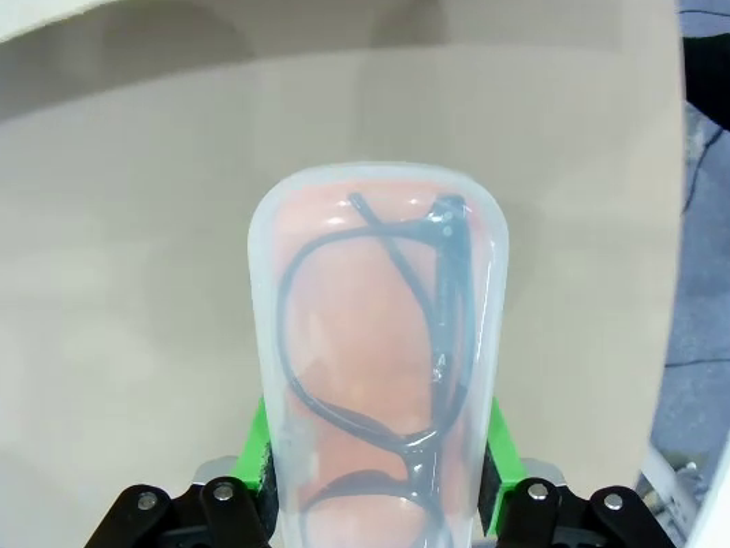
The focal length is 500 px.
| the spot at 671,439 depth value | 128.7 cm |
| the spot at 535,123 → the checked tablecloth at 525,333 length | Checked tablecloth not found |
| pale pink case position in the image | 364,290 |
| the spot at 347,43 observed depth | 20.2 cm |
